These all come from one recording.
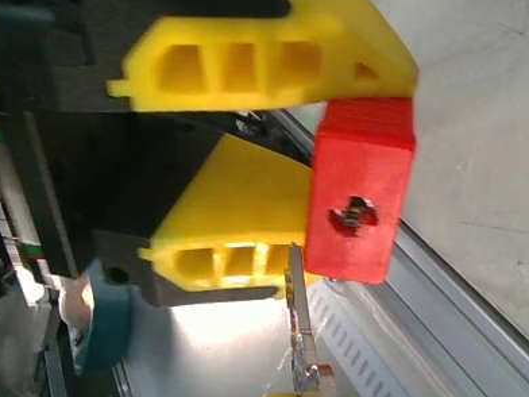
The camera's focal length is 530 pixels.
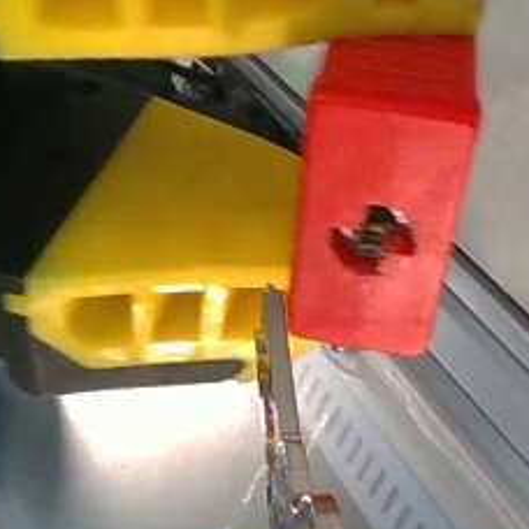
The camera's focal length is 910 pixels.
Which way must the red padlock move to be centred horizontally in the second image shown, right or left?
Left.
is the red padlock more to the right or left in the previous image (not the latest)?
Right.
